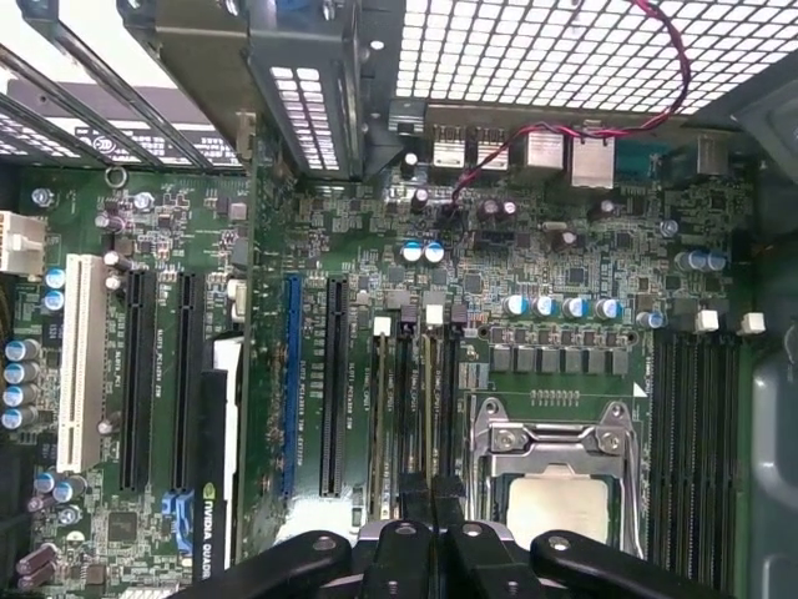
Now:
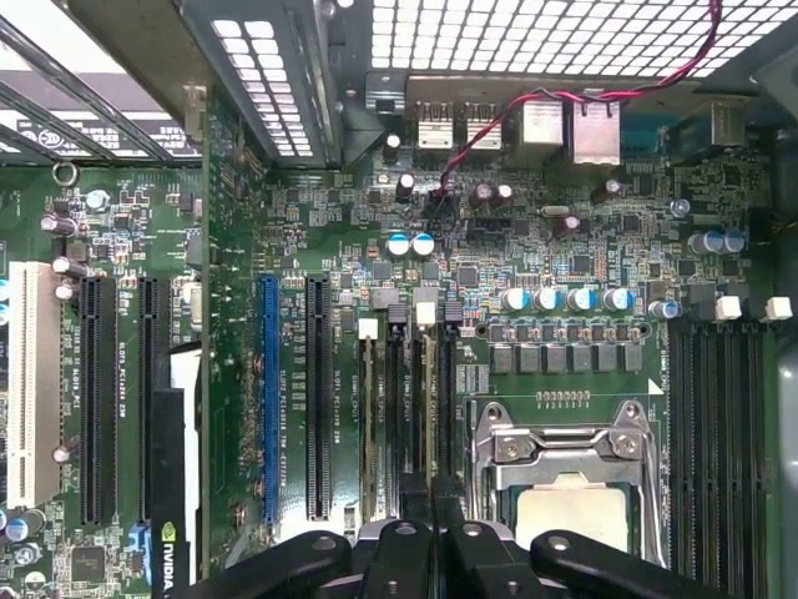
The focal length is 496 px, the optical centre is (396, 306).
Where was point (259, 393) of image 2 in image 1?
[283, 380]
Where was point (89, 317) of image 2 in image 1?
[133, 305]
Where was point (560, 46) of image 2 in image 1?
[561, 85]
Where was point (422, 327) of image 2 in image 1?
[430, 327]
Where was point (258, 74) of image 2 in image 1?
[301, 105]
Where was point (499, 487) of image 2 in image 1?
[493, 474]
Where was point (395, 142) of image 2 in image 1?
[413, 160]
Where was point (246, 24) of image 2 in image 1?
[297, 70]
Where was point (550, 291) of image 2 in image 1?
[547, 299]
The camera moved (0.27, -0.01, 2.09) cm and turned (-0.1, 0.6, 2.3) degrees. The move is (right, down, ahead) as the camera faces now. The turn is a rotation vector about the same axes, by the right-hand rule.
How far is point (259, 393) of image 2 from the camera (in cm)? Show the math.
In image 1: (283, 380)
Lens distortion: small
With the camera's turn undone = (283, 380) rotated by (0.1, -0.6, -2.3) degrees = (281, 384)
Parallax in x = 281 - 259 = 22 px
Pixels from centre = 281 - 396 = -115 px
Depth = (focal length * move right - pixels from centre * move ahead) / parallax = (496 * 0.27 - (-115) * 2.09) / 22 = (133.92 - (-240.35)) / 22 = 374.27 / 22 = 17.0 cm
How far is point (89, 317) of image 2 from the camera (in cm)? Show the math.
In image 1: (133, 305)
Lens distortion: small
With the camera's turn undone = (133, 305) rotated by (0.1, -0.6, -2.3) degrees = (126, 315)
Parallax in x = 126 - 89 = 37 px
Pixels from centre = 126 - 396 = -270 px
Depth = (focal length * move right - pixels from centre * move ahead) / parallax = (496 * 0.27 - (-270) * 2.09) / 37 = (133.92 - (-564.3)) / 37 = 698.22 / 37 = 18.9 cm
